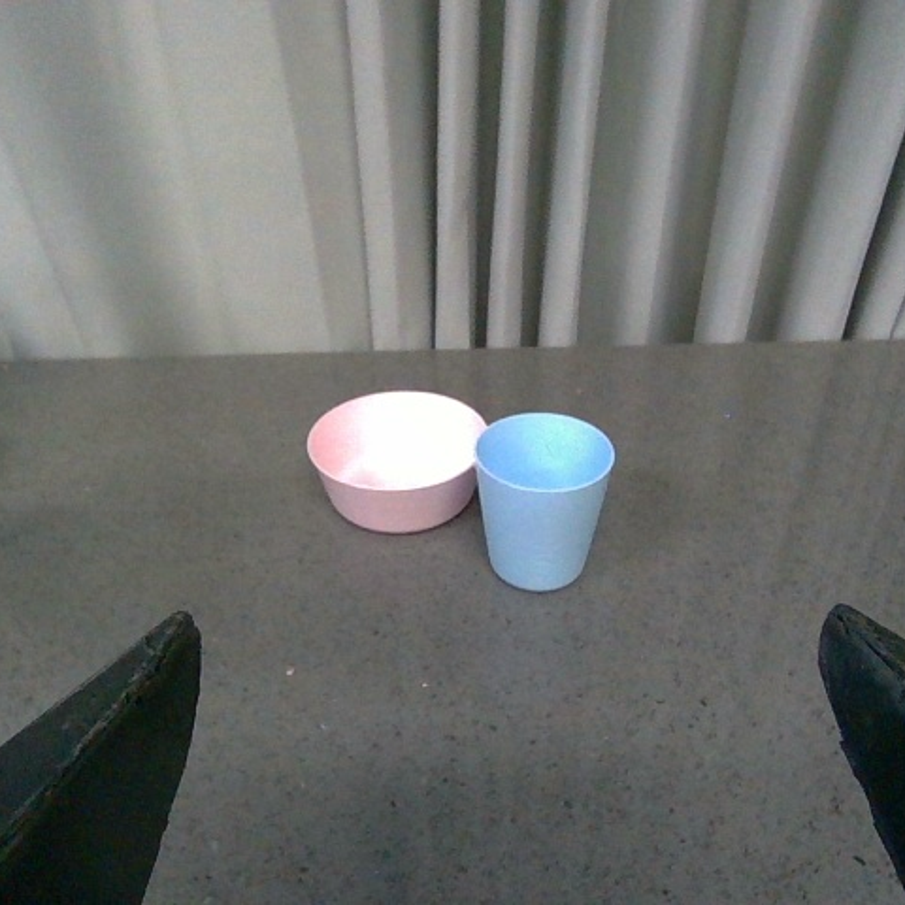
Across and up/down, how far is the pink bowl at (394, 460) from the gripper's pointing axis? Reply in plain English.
Go 0.046 meters left and 0.204 meters down.

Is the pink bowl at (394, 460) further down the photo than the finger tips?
No.

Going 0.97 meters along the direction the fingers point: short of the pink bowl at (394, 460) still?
no

